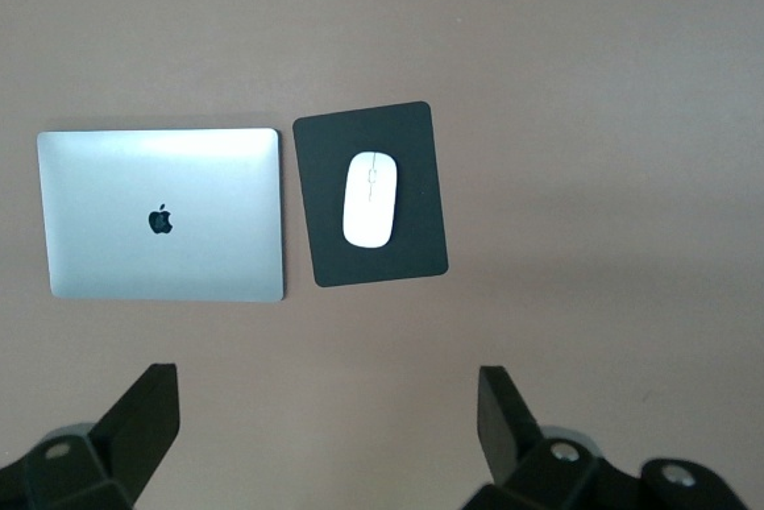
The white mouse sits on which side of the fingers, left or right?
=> right
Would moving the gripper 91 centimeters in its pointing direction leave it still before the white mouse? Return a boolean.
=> false
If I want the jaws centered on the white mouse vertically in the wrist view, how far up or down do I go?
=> up 5.0 centimeters
